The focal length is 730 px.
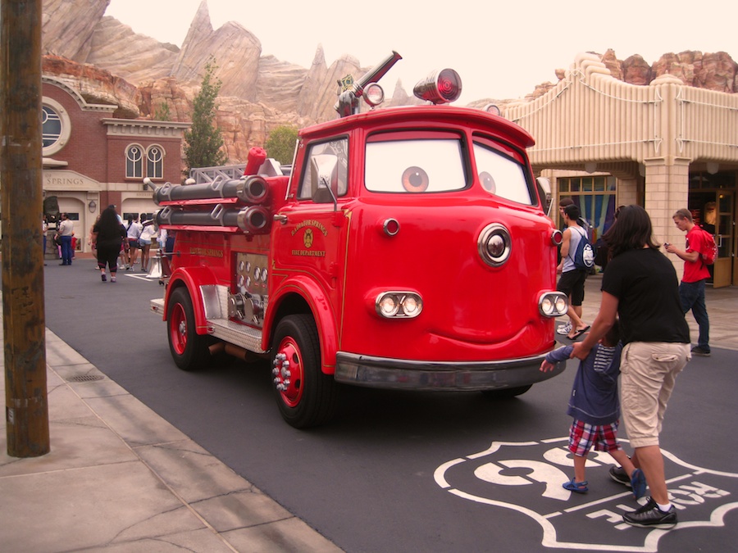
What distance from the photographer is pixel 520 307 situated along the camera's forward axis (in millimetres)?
5699

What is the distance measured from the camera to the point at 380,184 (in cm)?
575

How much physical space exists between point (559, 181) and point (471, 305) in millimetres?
17760

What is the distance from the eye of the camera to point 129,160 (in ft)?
154

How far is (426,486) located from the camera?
4.84m

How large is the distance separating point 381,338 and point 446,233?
923mm

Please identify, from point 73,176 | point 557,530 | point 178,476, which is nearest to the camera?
point 557,530

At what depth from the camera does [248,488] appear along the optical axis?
4.77 meters

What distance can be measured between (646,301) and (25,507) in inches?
151

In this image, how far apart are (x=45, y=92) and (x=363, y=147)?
4422 cm

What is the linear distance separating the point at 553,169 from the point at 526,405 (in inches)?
571

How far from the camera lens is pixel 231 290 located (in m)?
7.80

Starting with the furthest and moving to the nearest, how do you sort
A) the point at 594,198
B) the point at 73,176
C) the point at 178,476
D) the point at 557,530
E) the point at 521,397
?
the point at 73,176 > the point at 594,198 > the point at 521,397 > the point at 178,476 > the point at 557,530

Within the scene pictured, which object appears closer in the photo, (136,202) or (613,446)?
(613,446)

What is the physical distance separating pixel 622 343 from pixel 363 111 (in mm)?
2980

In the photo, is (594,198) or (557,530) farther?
(594,198)

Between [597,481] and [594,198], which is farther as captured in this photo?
[594,198]

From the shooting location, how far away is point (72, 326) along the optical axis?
1187 centimetres

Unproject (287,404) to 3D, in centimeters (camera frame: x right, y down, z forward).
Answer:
(-68, 107, 610)

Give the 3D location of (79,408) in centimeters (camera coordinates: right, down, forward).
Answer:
(-262, 119, 657)

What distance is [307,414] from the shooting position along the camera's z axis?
5.83 meters

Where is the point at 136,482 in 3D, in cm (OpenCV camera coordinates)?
(-152, 134, 475)

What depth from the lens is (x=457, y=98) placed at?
635 centimetres
